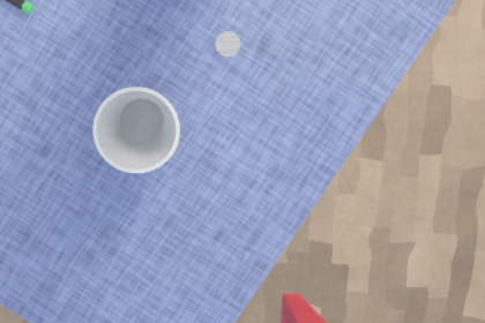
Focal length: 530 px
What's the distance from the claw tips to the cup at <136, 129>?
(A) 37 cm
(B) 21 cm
(A) 37 cm
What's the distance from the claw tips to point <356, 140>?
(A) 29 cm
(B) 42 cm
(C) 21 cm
(B) 42 cm
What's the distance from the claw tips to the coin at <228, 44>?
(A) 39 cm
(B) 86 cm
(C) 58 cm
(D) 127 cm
(A) 39 cm
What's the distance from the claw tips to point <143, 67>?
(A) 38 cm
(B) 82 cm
(A) 38 cm
